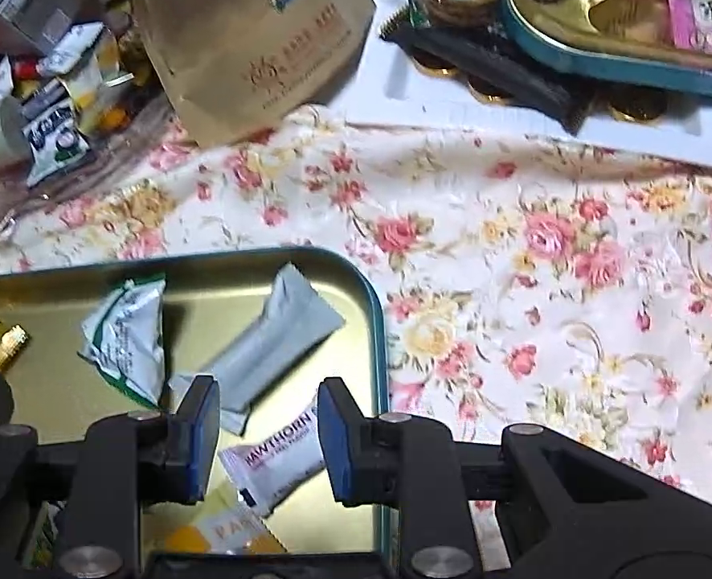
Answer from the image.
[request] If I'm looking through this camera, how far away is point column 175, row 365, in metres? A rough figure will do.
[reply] 0.31
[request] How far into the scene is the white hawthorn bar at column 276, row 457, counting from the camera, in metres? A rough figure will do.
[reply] 0.27
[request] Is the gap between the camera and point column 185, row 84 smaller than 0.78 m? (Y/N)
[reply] Y
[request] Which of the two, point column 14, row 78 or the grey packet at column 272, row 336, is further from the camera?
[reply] point column 14, row 78
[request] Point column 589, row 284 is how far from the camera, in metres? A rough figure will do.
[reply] 0.30
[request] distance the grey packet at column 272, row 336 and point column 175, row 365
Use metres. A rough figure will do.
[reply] 0.07
